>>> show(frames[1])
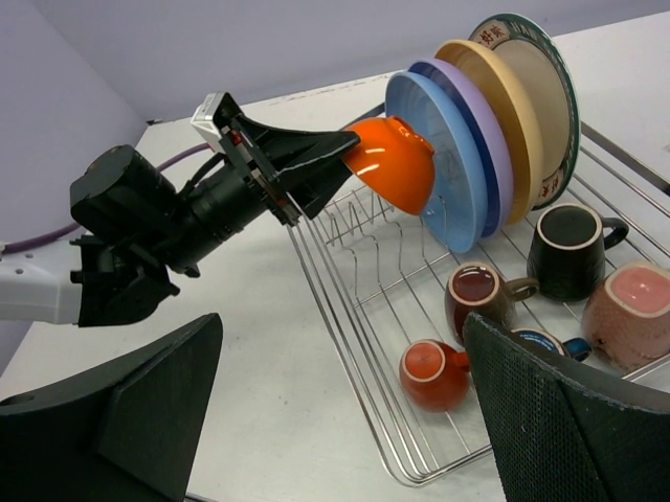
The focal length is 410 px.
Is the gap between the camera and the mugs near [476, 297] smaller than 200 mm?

no

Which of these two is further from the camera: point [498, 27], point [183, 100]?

point [183, 100]

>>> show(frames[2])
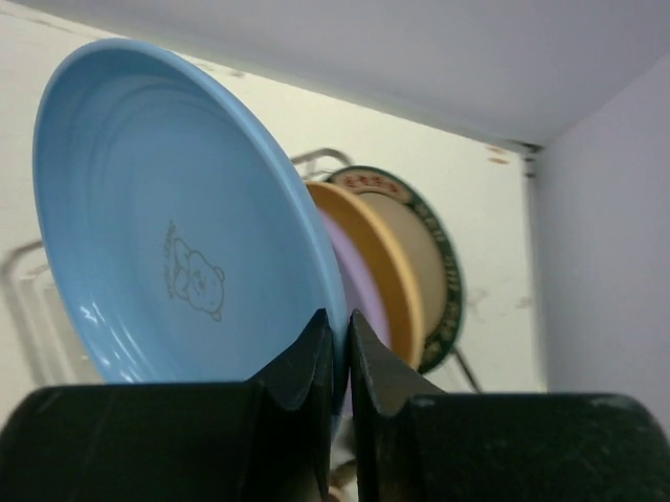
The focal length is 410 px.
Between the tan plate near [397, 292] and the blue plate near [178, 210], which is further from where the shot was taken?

the tan plate

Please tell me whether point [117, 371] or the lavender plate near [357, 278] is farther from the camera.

the lavender plate near [357, 278]

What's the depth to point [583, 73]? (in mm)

534 mm

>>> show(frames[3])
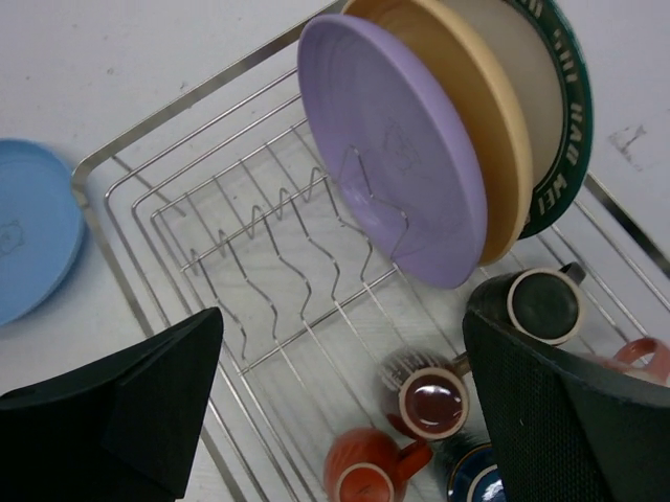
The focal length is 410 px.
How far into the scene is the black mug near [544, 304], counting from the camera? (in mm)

262 mm

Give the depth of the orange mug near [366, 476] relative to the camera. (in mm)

267 mm

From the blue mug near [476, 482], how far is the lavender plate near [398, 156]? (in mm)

205 mm

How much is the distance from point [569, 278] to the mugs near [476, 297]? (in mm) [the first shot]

97 mm

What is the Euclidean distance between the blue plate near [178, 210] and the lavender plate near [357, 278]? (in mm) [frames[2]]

123 mm

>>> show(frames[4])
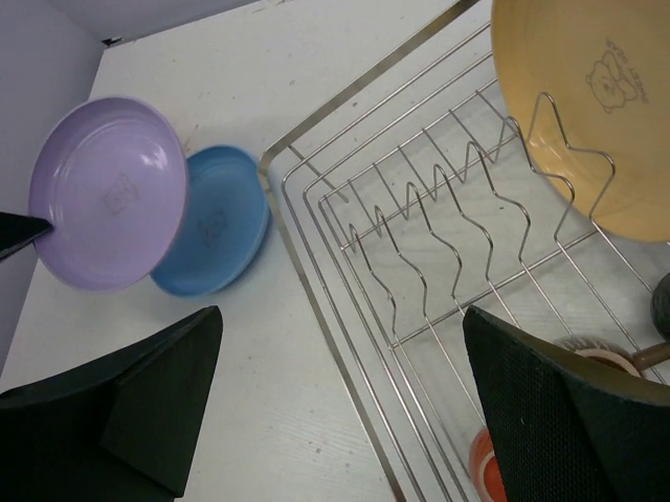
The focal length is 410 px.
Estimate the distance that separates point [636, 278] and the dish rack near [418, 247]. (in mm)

175 mm

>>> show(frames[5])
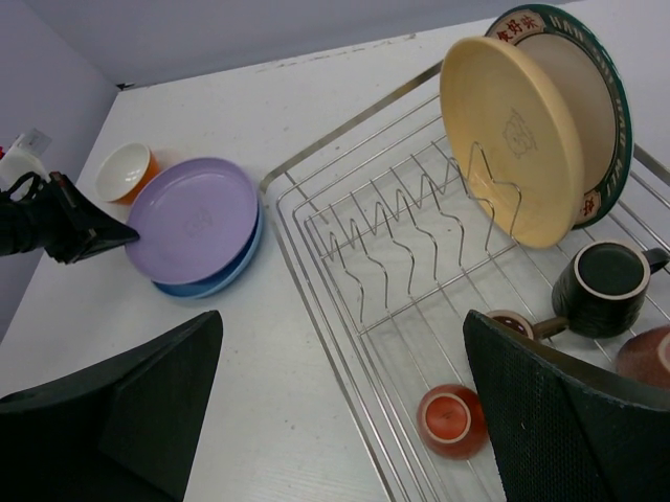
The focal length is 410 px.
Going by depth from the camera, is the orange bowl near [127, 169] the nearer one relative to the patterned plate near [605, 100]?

no

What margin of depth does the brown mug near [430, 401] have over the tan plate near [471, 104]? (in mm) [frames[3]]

36 mm

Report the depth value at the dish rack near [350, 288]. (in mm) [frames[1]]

527 mm

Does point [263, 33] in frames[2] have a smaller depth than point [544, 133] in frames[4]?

no

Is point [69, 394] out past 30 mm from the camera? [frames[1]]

yes

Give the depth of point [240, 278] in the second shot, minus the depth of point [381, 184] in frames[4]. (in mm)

-249 mm

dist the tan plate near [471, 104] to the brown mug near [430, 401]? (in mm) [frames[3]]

170 mm

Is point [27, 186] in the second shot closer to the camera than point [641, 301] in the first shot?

no

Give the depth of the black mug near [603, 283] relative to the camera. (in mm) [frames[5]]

301 mm

